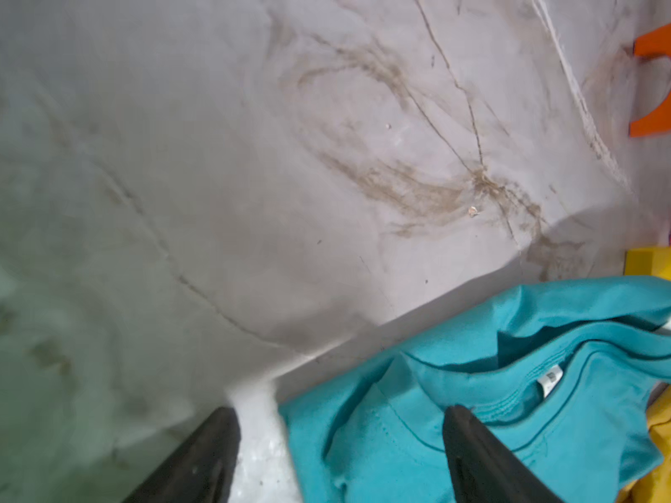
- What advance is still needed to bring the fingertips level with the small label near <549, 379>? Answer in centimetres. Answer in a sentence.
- The small label near <549, 379> lies ahead of the gripper tips, along the gripper axis, by 4.5 cm.
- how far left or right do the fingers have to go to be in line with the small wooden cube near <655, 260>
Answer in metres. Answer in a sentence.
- Relative to the jaws, the side-to-side position of the small wooden cube near <655, 260> is 0.220 m to the right.
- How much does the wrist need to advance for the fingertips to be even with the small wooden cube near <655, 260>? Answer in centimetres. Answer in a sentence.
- In the gripper's forward direction, the gap from the tips to the small wooden cube near <655, 260> measures 11.2 cm.
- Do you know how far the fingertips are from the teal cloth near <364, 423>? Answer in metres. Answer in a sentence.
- From the end effector fingertips to the teal cloth near <364, 423> it is 0.010 m.
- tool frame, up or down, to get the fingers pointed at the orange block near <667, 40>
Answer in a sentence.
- To aim directly at the orange block near <667, 40>, the end effector must shift, in its own frame, up.
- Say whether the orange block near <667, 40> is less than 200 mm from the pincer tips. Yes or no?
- No.
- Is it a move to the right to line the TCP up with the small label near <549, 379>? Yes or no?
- Yes.
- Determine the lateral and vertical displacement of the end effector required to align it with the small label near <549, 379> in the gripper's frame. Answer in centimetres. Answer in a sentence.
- To center the small label near <549, 379> on the tool axis, the gripper moves 11.3 cm to the right and 3.5 cm down.
